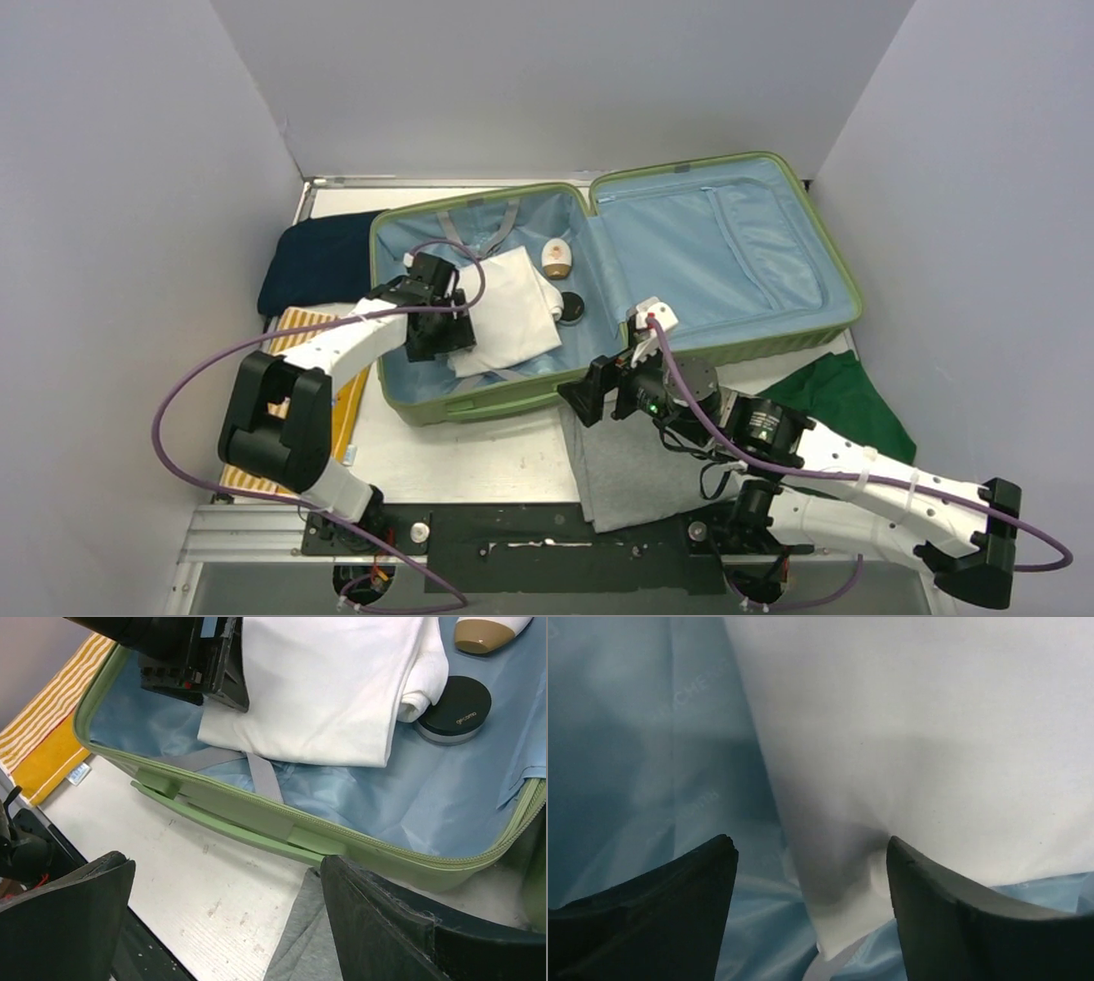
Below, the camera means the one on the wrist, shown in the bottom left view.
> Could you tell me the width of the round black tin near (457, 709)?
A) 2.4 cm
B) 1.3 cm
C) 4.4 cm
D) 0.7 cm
C
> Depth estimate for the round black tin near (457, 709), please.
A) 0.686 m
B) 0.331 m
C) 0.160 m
B
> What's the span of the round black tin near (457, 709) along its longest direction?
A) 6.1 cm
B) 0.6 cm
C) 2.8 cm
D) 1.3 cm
A
